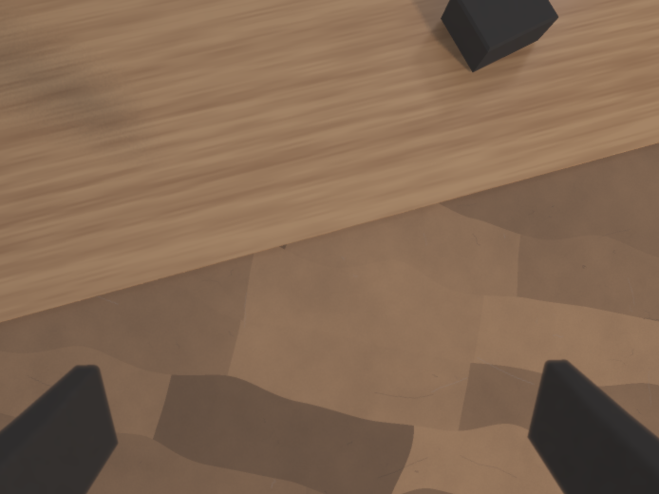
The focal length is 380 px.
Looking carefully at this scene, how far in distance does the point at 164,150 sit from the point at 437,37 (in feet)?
0.62

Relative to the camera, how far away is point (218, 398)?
0.709ft

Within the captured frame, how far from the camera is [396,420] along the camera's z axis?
0.22m

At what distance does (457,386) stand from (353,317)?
0.07 metres

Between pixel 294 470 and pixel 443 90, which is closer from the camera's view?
pixel 294 470

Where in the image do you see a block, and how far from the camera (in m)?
[496, 24], 0.223 m

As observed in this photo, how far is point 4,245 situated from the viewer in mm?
217

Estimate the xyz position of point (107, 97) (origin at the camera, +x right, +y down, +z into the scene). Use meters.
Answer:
(-0.134, -0.091, 0.231)

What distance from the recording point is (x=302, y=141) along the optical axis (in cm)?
23.4

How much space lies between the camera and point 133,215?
0.22m

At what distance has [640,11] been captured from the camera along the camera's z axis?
0.842 feet

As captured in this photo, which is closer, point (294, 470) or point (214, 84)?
point (294, 470)

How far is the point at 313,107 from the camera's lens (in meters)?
0.24

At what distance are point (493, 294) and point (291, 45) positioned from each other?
20.1 centimetres

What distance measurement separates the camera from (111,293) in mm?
220

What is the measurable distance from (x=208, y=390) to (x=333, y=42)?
227mm

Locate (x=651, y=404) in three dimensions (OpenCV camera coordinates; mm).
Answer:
(196, 96, 229)
